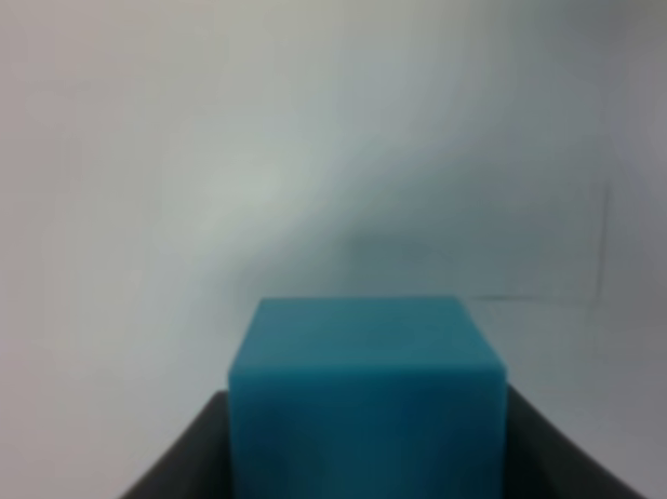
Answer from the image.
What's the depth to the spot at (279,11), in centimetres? 16.0 centimeters
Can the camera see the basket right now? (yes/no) no
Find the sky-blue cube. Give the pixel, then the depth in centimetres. (364,394), 10.0 centimeters
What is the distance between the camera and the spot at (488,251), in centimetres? 16.5 centimeters
